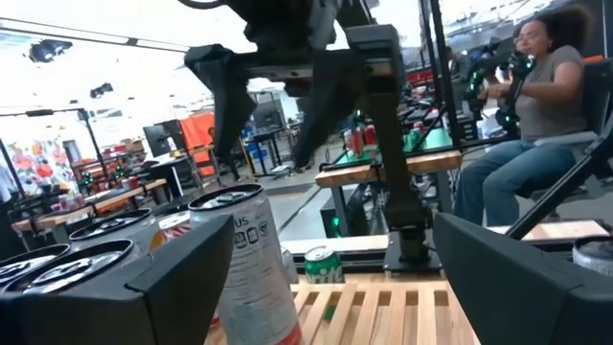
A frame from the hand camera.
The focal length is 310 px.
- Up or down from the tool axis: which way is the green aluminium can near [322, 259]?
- Down.
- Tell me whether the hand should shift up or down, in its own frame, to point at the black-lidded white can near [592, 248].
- Down.
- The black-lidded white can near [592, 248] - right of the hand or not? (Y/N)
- Y.
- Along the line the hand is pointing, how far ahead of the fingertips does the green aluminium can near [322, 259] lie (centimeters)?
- 36.0 centimeters.
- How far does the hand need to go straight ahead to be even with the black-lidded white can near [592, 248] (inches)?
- 7.8 inches.
